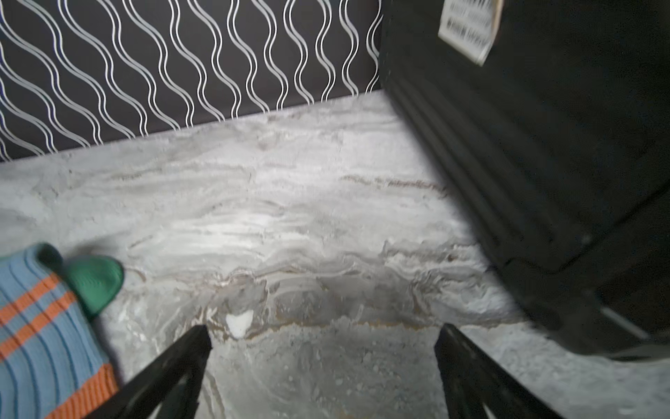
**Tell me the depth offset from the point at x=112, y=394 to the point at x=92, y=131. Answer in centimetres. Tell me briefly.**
The point at x=92, y=131 is farther by 25.2 centimeters.

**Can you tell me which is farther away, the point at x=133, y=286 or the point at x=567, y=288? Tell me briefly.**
The more distant is the point at x=133, y=286.

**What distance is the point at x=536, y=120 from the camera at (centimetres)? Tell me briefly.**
11.9 centimeters or so.

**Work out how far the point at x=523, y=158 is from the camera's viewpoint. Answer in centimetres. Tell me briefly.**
Estimated at 13.0 centimeters.

